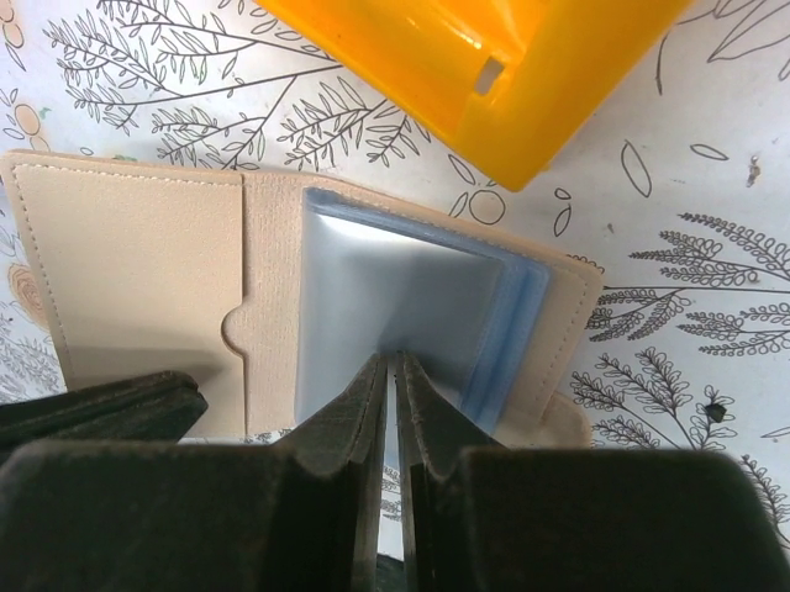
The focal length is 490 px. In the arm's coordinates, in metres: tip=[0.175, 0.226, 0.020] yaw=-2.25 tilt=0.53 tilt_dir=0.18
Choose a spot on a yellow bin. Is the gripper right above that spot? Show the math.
Yellow bin: at (503, 77)
Spot straight below the gripper: (392, 363)
Error right in the image ≈ 0.034 m
Error up in the image ≈ 0.087 m
Image right, in the arm's axes = (cos(yaw), sin(yaw)) = (cos(-2.25), sin(-2.25)) = (-0.628, -0.778)
Image up, in the arm's axes = (-sin(yaw), cos(yaw)) = (0.778, -0.628)
Move = error right × image right + error up × image up = 0.034 × (-0.628, -0.778) + 0.087 × (0.778, -0.628) = (0.046, -0.081) m
New position = tip + move = (0.175, 0.226) + (0.046, -0.081) = (0.221, 0.145) m
Length of the move = √(0.046² + (-0.081)²) = 0.093 m
Lined up (within 0.02 m)? 0.093 ≥ 0.02, so no
